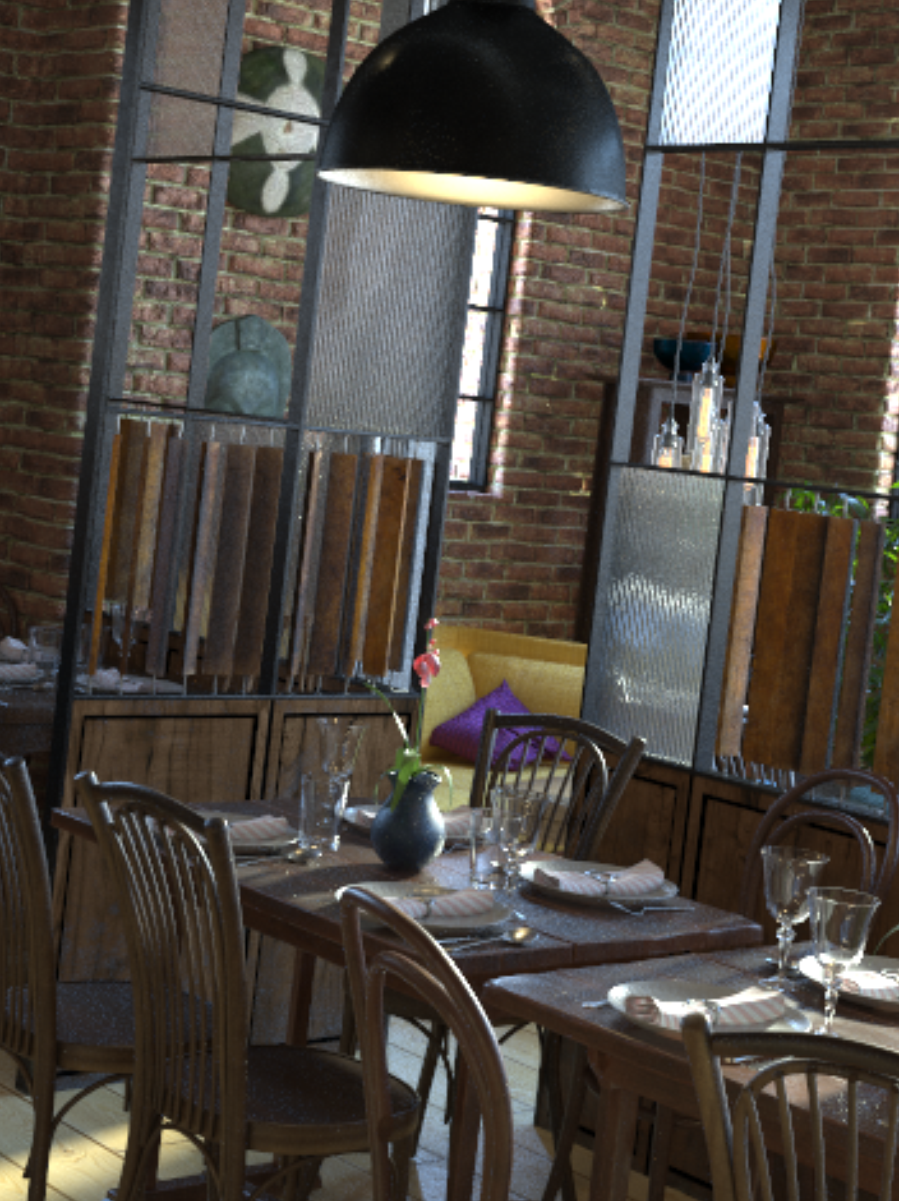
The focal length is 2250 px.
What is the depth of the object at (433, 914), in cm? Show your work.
Edge pixels: (360, 890), (513, 904)
True size ≈ 23.2 cm
Apparent size = √((513 - 360)² + (904 - 890)²) = 154 px
Depth = focal length × true size / apparent size = 2250 × 23.2 / 154 = 339.0 cm
